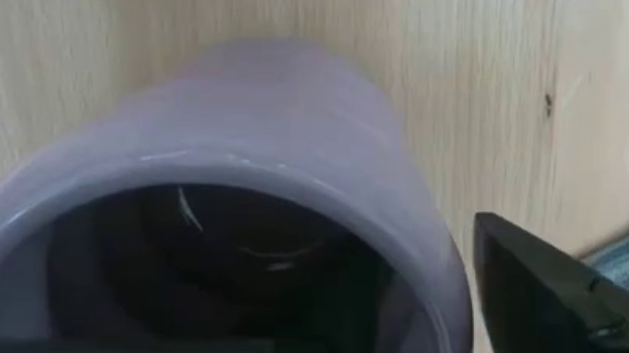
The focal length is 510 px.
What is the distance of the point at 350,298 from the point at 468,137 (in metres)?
0.170

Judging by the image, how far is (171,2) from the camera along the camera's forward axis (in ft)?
0.678

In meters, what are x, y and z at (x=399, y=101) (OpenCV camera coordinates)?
(0.037, -0.033, 0.219)

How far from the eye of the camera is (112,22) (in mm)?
210

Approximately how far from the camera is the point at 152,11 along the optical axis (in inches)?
8.20

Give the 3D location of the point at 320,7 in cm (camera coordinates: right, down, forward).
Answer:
(0.3, -6.9, 20.6)

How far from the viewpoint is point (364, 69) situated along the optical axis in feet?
0.703

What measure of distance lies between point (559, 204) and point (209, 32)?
178 millimetres

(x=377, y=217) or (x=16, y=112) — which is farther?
(x=16, y=112)

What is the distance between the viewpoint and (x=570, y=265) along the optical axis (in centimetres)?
7.5

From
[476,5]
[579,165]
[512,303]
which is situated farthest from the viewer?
[579,165]

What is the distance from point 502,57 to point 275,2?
0.100 meters

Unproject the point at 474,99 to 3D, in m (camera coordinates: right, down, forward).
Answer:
(0.071, -0.034, 0.218)

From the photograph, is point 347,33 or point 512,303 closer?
point 512,303

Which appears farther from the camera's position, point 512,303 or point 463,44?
point 463,44

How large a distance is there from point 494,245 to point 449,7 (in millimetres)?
147

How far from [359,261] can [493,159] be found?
6.50 inches

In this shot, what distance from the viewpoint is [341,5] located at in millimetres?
205

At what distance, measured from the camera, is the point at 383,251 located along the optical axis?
8.6 cm

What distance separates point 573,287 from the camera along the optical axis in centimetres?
6.7

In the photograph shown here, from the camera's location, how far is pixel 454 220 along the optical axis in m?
0.238

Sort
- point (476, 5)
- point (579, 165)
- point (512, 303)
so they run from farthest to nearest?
point (579, 165)
point (476, 5)
point (512, 303)

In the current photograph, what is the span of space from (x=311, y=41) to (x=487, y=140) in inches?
3.55
